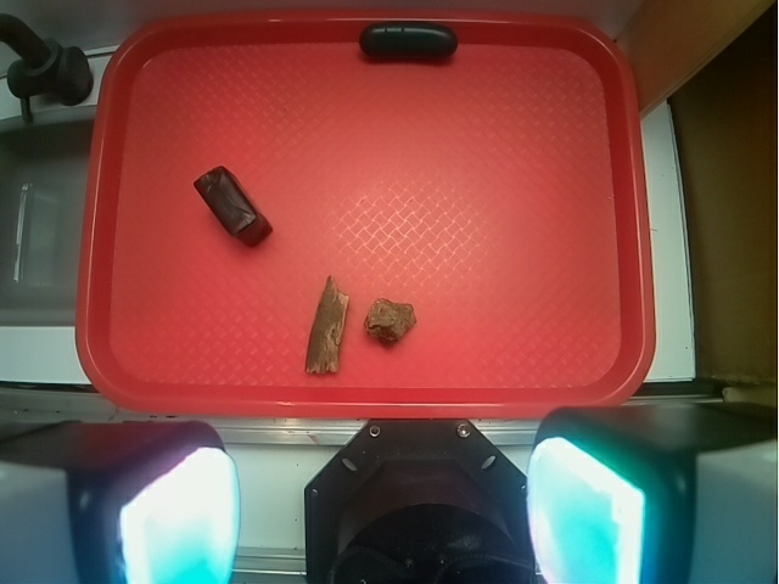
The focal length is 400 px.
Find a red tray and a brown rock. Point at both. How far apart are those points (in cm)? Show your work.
Red tray: at (621, 243), depth ≈ 30.3 cm
Brown rock: at (390, 319), depth ≈ 28.8 cm
Difference across the image ≈ 19.0 cm
Depth difference = 30.3 - 28.8 = 1.5 cm
Total distance = √(difference across the image² + depth difference²) = √(19.0² + 1.5²) = 19.1 cm
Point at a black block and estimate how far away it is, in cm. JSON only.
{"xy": [233, 205], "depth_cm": 27.9}
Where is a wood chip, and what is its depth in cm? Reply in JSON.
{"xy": [326, 326], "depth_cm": 29.4}
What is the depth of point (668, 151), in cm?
32.0
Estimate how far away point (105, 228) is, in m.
0.297
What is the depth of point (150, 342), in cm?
29.9
